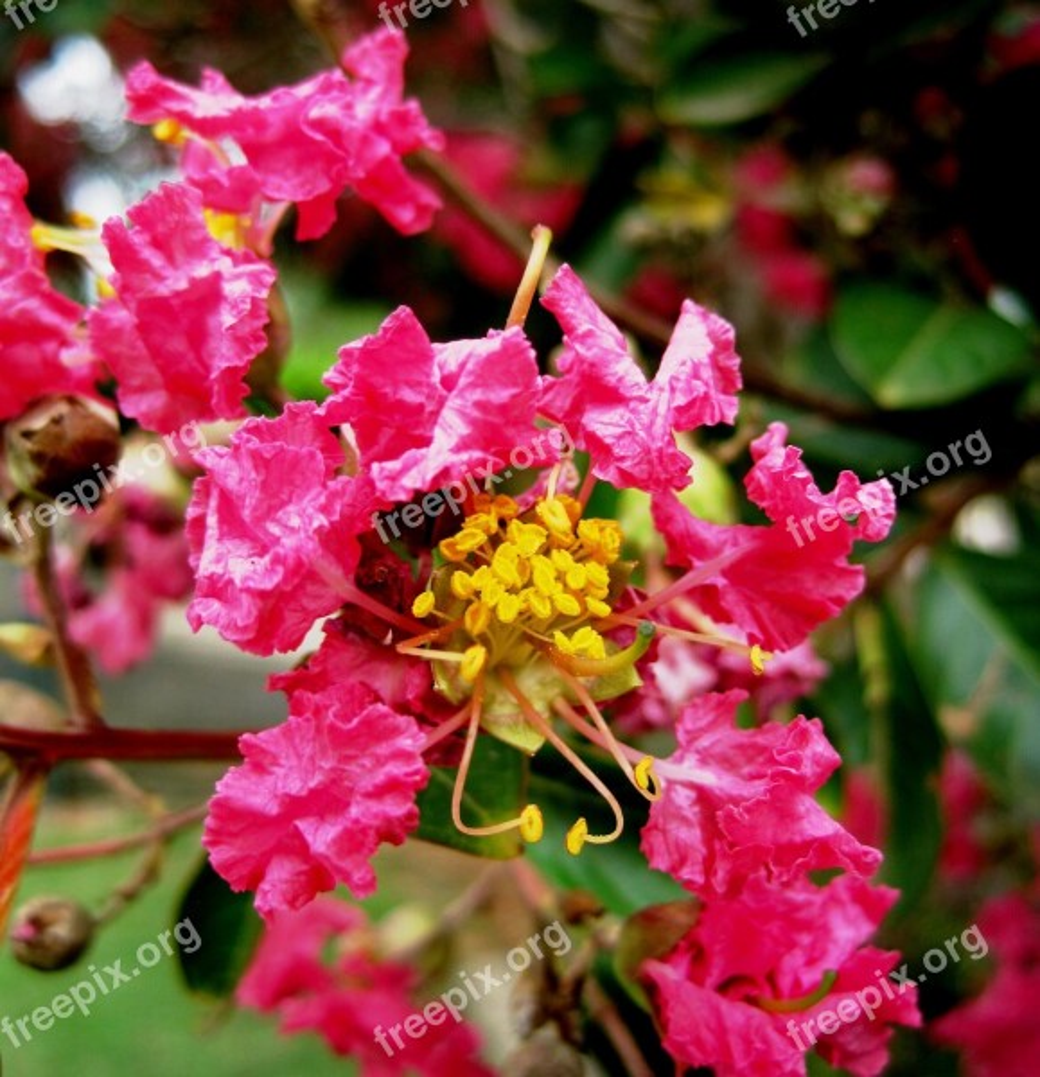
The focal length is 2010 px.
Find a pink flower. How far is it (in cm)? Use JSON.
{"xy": [302, 139], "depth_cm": 13.4}
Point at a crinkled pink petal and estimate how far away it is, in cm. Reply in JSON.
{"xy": [273, 532], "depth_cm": 11.7}
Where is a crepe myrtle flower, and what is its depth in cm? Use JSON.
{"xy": [507, 596], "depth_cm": 12.3}
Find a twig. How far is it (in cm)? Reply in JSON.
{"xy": [63, 643], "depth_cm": 14.5}
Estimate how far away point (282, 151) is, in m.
0.134
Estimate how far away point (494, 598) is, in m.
0.123
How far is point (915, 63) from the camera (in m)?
0.201
